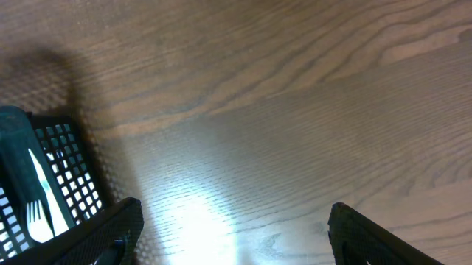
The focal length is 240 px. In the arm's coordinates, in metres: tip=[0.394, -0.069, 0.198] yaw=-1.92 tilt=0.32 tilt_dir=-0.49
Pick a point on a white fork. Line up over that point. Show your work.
White fork: pixel (40, 231)
Going straight down, the gripper lands at: (227, 140)
Gap right in the picture ≈ -0.235 m
Gap up in the picture ≈ -0.117 m
Picture right, in the arm's axes = (cos(yaw), sin(yaw)) = (cos(-1.92), sin(-1.92)) = (-0.342, -0.940)
Picture up, in the arm's axes = (-sin(yaw), cos(yaw)) = (0.940, -0.342)
Move = gap right · picture right + gap up · picture up = -0.235 · (-0.342, -0.940) + (-0.117) · (0.940, -0.342) = (-0.030, 0.261) m
Target = tip + move = (0.394, -0.069) + (-0.030, 0.261) = (0.364, 0.192) m
Distance to move = √((-0.030)² + 0.261²) = 0.263 m
Lined up before moving (within 0.02 m)? 0.263 ≥ 0.02, so no
